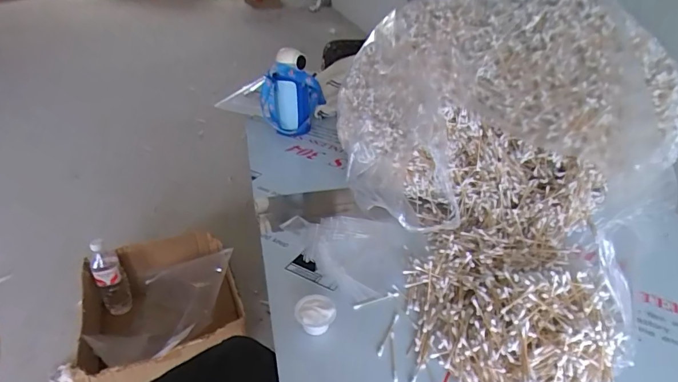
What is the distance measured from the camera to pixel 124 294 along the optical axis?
115.6 cm

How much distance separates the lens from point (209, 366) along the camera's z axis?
50.3cm

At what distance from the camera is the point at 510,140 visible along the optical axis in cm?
72.3

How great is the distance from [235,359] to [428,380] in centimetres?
23.5

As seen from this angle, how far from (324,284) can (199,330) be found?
20.27 inches

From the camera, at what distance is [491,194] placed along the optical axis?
0.73m

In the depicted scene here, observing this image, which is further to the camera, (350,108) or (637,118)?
(350,108)

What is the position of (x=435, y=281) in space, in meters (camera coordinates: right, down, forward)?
(0.138, 0.129, 0.600)

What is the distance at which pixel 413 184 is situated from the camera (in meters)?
0.79

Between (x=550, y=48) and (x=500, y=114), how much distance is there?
0.12m

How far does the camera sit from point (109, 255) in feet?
3.66

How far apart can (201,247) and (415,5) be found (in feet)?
2.81

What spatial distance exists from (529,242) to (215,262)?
806 mm

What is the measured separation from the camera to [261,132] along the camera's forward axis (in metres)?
1.12

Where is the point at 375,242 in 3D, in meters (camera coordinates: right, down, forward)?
(0.062, 0.086, 0.702)

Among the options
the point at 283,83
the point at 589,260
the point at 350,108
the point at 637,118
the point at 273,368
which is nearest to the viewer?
the point at 273,368

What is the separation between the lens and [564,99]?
643 millimetres

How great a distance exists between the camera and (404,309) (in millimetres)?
598

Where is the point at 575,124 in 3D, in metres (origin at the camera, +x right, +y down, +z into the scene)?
(0.347, -0.097, 0.617)

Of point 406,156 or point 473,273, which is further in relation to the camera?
point 406,156

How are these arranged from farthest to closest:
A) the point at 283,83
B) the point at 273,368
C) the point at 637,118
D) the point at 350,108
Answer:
the point at 283,83 > the point at 350,108 > the point at 637,118 > the point at 273,368

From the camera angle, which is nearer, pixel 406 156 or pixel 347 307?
pixel 347 307

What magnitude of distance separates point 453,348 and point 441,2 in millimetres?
600
